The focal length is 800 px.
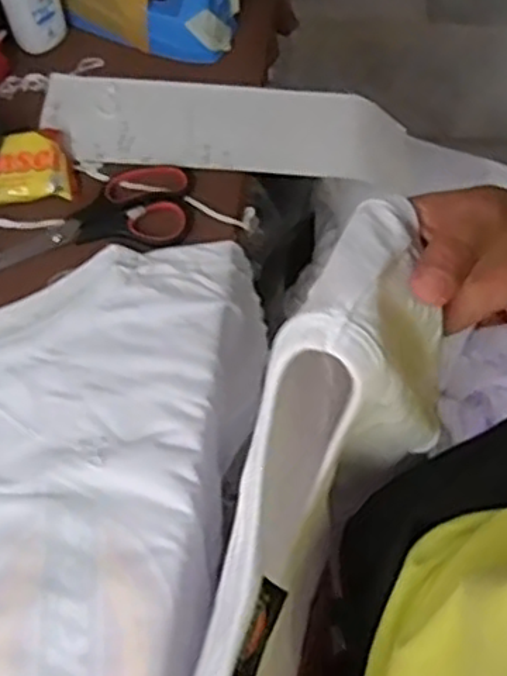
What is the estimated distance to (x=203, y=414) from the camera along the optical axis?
55.6cm

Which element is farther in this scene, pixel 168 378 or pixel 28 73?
pixel 28 73

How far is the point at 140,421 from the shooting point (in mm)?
551

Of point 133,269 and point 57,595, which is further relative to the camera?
point 133,269

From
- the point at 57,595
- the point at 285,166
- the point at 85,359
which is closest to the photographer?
the point at 57,595

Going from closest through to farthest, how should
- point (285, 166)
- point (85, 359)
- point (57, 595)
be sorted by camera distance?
point (57, 595) < point (85, 359) < point (285, 166)

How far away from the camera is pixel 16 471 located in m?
0.533

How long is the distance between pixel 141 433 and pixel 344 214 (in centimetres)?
47.2

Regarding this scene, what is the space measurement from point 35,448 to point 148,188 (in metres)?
0.214

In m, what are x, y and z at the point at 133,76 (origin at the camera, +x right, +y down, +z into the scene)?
(-0.102, -0.220, 0.661)

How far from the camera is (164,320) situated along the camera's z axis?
0.573m

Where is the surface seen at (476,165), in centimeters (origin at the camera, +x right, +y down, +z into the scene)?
(27.1, -21.1, 97.7)

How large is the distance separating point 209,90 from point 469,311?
0.352 metres

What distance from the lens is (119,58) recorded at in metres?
0.663

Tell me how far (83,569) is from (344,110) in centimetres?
40.1

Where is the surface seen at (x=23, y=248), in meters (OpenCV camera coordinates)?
(-0.174, -0.068, 0.597)

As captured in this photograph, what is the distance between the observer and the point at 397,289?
0.332 m

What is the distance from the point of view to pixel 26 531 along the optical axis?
1.707ft

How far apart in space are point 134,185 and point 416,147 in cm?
46.4

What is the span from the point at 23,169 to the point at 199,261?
0.497 feet

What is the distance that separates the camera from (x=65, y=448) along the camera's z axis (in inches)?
21.19

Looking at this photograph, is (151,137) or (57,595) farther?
(151,137)

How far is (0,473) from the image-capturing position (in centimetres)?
53.2
